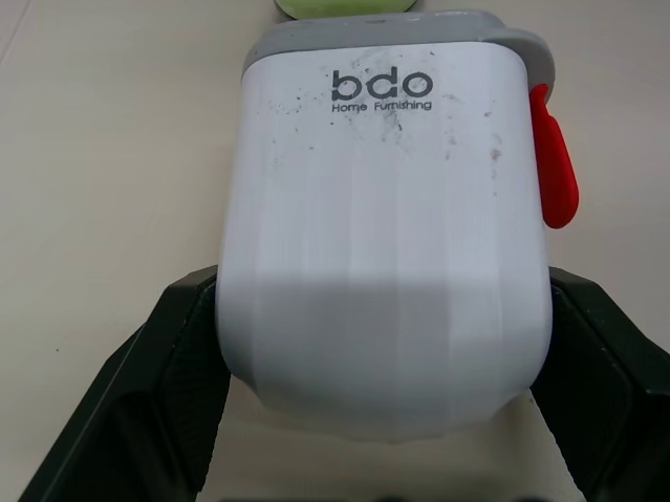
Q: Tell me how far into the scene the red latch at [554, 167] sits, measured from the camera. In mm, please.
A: Approximately 88 mm.
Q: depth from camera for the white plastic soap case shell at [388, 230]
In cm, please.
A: Approximately 7.0 cm.
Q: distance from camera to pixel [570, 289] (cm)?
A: Approximately 7.3 cm.
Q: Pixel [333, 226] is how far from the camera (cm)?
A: Approximately 7.2 cm.
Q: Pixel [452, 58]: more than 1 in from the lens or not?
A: Yes.
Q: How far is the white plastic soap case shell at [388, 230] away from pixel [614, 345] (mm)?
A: Approximately 39 mm.
